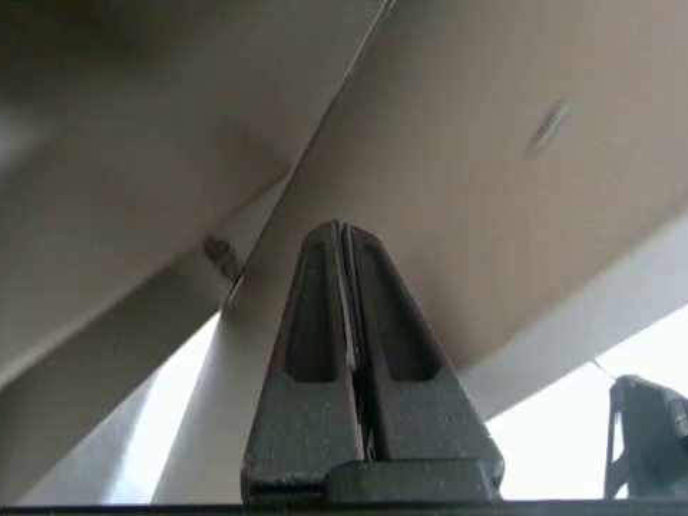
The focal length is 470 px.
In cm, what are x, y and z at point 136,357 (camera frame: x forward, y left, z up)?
(58.1, 26.7, -12.8)

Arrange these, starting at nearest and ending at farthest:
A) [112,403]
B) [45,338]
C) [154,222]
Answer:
[45,338]
[154,222]
[112,403]

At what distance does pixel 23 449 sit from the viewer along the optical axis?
46.0 centimetres

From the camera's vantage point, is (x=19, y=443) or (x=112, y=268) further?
(x=19, y=443)

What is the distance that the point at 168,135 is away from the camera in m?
0.458

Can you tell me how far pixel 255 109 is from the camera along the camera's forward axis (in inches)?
19.29

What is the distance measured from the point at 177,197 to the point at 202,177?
4.3 centimetres

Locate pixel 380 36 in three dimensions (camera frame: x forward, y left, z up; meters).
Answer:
(0.408, -0.031, 0.191)

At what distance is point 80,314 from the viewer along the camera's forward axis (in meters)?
0.306

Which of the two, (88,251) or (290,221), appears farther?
(290,221)

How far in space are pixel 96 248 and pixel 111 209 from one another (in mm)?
43

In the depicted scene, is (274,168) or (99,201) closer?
(99,201)

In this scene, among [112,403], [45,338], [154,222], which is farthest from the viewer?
[112,403]

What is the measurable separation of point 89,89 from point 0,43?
8.8cm

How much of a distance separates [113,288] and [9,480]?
28.5 cm

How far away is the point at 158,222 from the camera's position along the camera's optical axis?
15.23 inches

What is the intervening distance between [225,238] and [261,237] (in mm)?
52

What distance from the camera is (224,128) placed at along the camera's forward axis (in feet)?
1.664

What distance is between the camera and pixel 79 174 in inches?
14.73

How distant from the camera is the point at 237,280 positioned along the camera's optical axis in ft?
2.079

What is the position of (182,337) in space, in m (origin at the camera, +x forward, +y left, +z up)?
(0.630, 0.223, -0.110)

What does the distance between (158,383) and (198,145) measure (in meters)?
0.375

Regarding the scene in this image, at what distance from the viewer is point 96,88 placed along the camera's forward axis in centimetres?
44.5
